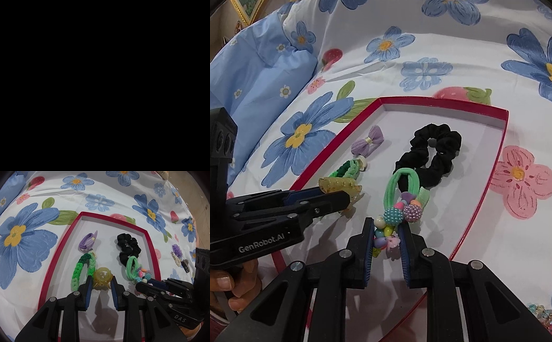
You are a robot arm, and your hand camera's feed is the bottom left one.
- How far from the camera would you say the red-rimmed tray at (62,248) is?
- 14cm
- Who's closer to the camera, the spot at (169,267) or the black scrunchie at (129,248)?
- the black scrunchie at (129,248)
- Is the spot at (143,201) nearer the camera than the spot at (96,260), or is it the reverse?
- the spot at (96,260)
